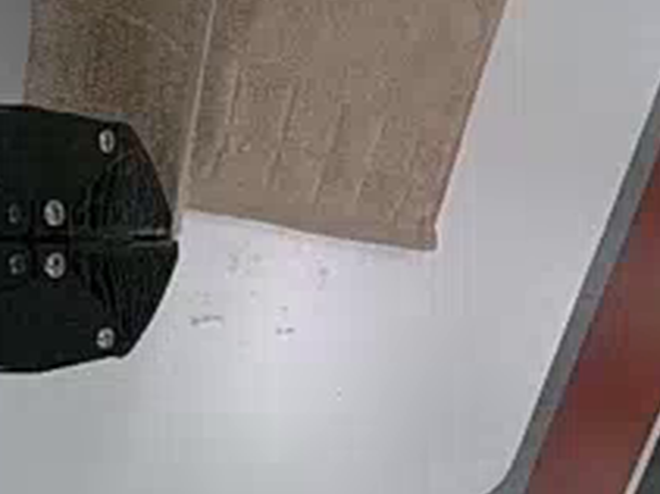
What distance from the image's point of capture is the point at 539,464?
230.0 cm

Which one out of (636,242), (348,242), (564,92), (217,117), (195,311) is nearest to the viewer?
(217,117)

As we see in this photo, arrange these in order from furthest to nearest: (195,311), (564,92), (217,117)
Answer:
1. (564,92)
2. (195,311)
3. (217,117)

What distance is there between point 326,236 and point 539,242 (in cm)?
19.0

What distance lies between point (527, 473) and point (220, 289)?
2.195m

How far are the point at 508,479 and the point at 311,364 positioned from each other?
2039mm

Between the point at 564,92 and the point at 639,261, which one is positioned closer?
the point at 564,92

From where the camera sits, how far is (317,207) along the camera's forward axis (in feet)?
1.147

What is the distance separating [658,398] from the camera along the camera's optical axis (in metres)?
2.718

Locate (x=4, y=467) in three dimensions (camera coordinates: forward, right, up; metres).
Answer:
(0.312, -0.141, -0.096)

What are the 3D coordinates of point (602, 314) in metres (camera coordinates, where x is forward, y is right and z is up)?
(2.204, 0.915, -0.227)

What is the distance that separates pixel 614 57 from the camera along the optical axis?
45.8 cm

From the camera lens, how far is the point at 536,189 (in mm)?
456

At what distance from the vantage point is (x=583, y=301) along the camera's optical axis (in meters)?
2.105

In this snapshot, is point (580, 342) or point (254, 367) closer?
point (254, 367)

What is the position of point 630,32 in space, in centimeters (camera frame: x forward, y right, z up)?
(45.9, 21.3, 15.3)

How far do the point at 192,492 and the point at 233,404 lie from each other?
5.3 cm

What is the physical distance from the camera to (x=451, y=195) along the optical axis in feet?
1.352

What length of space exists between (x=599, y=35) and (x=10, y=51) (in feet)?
1.172

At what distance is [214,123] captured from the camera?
0.298 m

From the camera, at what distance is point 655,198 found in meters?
2.154

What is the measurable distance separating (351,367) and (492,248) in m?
0.125

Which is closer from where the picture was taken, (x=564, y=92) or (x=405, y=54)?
(x=405, y=54)
